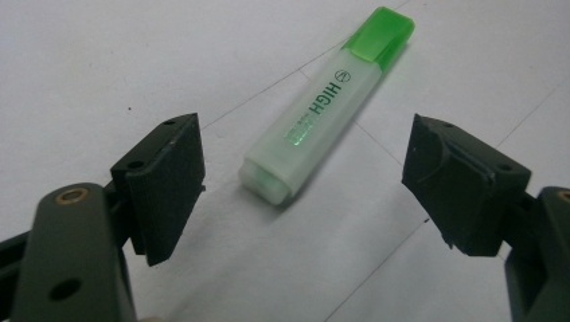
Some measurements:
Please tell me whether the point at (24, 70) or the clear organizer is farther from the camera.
not in frame
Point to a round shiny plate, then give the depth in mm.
not in frame
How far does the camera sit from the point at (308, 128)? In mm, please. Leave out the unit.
118
